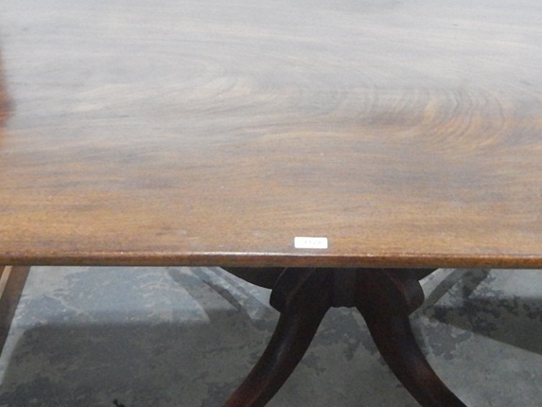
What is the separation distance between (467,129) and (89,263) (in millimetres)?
521

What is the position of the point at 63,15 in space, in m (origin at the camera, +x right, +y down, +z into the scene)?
(-0.33, -0.30, 1.26)

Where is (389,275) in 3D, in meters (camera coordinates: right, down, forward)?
(0.22, 0.14, 1.40)

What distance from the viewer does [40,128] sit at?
1.01 m

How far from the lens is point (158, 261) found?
82 cm

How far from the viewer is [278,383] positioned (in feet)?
4.92

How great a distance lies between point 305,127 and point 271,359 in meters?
0.63

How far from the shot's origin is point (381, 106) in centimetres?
105

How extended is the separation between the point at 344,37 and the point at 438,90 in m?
0.21

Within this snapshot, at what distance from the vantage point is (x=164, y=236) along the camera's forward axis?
0.84 m

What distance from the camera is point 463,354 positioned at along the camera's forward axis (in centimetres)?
169

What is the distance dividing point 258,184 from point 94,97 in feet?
0.99

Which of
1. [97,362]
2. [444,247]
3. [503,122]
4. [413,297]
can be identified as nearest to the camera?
[444,247]

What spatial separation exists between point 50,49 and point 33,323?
85cm

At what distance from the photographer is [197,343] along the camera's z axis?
175 cm

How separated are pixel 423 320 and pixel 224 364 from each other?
19.0 inches

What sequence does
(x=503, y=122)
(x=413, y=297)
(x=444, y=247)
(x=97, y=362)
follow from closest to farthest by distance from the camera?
(x=444, y=247)
(x=503, y=122)
(x=413, y=297)
(x=97, y=362)

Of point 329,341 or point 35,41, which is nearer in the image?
point 35,41

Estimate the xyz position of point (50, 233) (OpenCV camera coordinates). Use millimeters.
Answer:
(-234, 32, 842)

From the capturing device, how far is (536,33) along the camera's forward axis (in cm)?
122

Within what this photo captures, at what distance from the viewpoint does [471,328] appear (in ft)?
5.74

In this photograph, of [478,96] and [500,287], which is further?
[500,287]

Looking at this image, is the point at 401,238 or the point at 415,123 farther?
the point at 415,123
